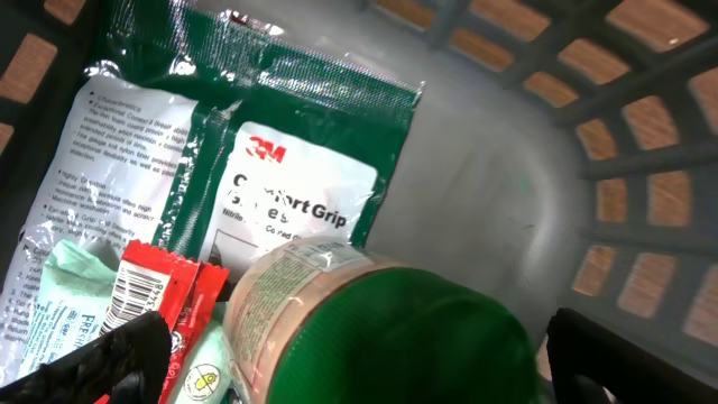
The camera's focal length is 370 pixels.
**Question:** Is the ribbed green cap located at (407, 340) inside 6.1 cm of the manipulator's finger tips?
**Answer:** Yes.

